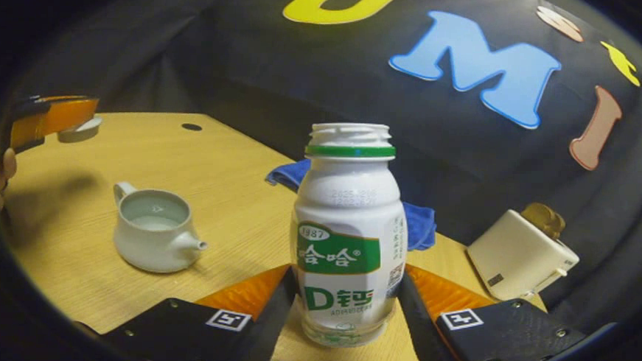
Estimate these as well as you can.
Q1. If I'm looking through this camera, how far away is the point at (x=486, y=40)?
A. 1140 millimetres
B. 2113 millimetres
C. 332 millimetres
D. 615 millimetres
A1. C

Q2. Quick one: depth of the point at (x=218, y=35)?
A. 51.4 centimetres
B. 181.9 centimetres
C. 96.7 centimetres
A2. A

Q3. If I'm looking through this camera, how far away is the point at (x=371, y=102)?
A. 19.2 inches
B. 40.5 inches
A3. A

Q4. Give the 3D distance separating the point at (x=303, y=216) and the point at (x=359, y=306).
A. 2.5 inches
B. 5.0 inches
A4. A

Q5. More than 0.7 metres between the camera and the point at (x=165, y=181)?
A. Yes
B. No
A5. B

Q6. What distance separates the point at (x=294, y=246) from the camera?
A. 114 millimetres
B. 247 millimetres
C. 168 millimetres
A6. A

